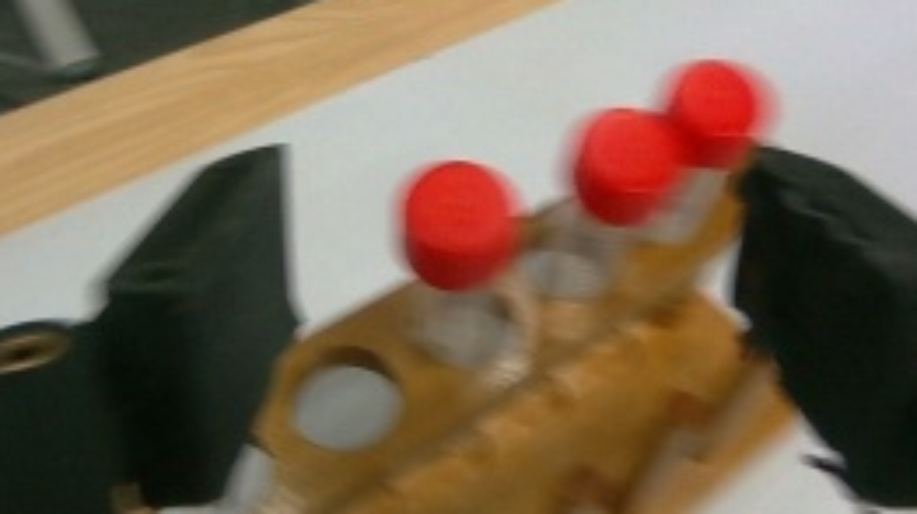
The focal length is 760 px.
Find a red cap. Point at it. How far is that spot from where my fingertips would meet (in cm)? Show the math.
Where the fingertips would meet: pixel (509, 226), depth ≈ 11.4 cm
Red cap: pixel (456, 201), depth ≈ 11.9 cm
Forward = object depth - fingertip depth = 11.9 - 11.4 = 0.5 cm
Right of the fingertips ≈ -0.8 cm
Down from the fingertips ≈ -0.4 cm
Straight-line distance = √(forward² + right² + down²) = √(0.5² + (-0.8)² + (-0.4)²) = 1.0 cm
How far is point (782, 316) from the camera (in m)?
0.09
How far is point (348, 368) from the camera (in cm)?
15.7
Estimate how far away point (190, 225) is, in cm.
8.0
